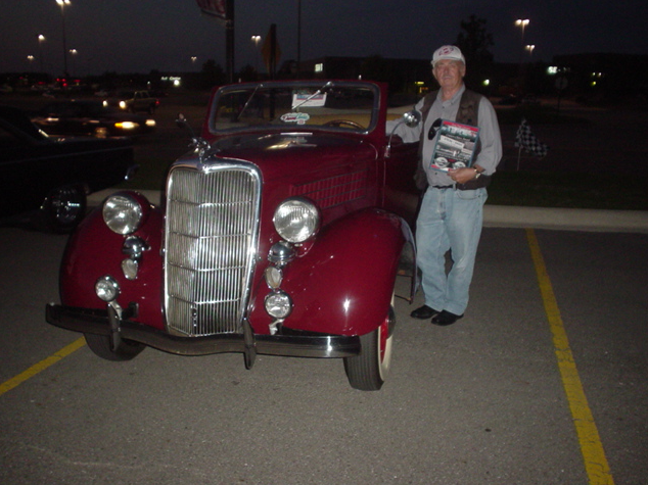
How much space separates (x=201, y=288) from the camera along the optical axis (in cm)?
316

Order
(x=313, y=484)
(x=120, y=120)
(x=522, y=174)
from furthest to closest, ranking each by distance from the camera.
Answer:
(x=120, y=120) → (x=522, y=174) → (x=313, y=484)

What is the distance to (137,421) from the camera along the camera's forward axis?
3116mm

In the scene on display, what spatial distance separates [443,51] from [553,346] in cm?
219

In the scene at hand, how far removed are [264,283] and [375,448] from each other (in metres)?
1.03

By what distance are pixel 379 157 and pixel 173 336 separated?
203 cm

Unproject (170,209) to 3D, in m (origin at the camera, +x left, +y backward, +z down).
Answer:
(0.86, -3.26, -0.18)

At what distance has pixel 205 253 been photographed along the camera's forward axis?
124 inches

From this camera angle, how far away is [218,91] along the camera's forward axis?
4799 millimetres

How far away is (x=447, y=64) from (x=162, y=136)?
1900 cm

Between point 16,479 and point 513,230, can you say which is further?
point 513,230

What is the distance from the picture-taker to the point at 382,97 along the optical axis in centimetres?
441

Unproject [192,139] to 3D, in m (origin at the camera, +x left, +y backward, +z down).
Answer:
(0.80, -3.57, -0.63)

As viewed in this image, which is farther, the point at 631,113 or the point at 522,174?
the point at 631,113

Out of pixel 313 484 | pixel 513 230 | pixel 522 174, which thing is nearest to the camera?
pixel 313 484

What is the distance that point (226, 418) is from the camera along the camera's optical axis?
3.15 meters

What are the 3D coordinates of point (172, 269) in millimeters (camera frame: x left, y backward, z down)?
(847, -3257, 148)

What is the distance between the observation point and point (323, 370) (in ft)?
12.4

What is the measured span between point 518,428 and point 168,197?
2.25 m

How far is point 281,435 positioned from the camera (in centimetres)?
300

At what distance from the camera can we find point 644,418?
313 cm

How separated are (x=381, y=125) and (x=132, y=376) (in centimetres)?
246

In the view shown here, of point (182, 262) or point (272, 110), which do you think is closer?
point (182, 262)
